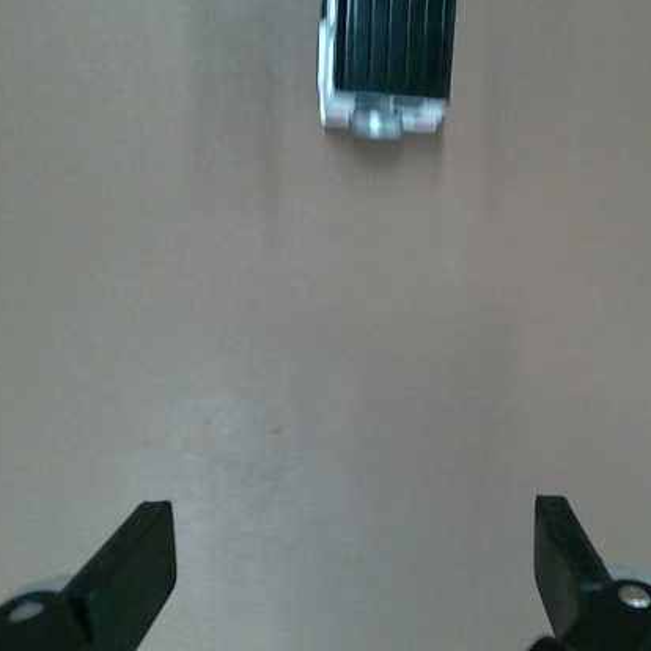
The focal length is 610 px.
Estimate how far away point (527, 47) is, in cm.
26.7
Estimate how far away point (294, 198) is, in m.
0.264
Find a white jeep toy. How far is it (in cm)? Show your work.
Pixel: (389, 38)
Opposite edges: (321, 18), (455, 18)
Apparent span = 455 - 321 = 134 px
Actual span ~ 5.0 cm
Depth = focal length * actual span / apparent span = 610 * 5.0 / 134 = 22.8 cm
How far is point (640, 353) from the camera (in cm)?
30.5
